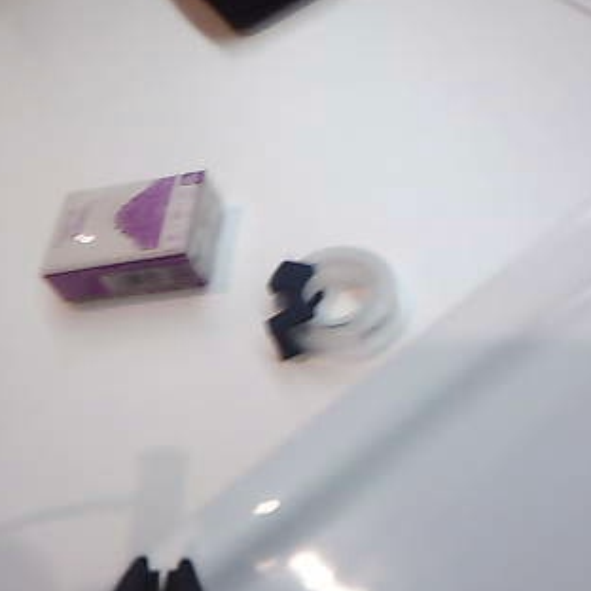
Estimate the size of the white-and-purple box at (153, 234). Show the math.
Real size ≈ 8.1 cm
Edges: (48, 250), (221, 225)
Size in pixels = sqrt((221 - 48)^2 + (250 - 225)^2) = 175 px
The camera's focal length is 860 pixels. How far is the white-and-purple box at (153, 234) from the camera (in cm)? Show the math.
Distance from the camera = focal length * real size / size in pixels = 860 * 8.1 / 175 = 39.8 cm
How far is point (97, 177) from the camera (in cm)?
47.9
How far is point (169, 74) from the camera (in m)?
0.527
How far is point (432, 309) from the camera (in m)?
0.336
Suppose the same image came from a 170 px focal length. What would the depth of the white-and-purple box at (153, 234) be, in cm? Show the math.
Distance from the camera = focal length * real size / size in pixels = 170 * 8.1 / 175 = 7.9 cm
